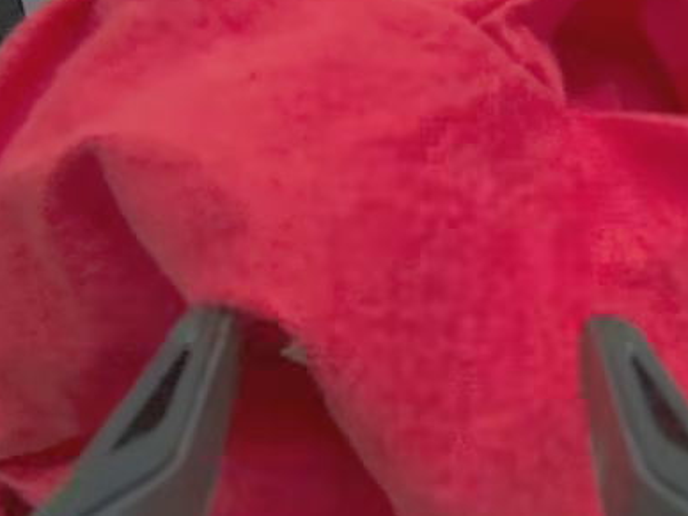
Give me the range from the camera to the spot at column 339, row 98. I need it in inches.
about 4.4 in
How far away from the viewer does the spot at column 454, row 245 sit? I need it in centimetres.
about 11.5 cm
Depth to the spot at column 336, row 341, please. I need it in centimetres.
about 10.2 cm
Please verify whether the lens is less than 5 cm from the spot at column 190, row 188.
no
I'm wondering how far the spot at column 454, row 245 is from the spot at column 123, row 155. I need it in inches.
about 1.7 in
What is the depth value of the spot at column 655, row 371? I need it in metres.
about 0.088 m
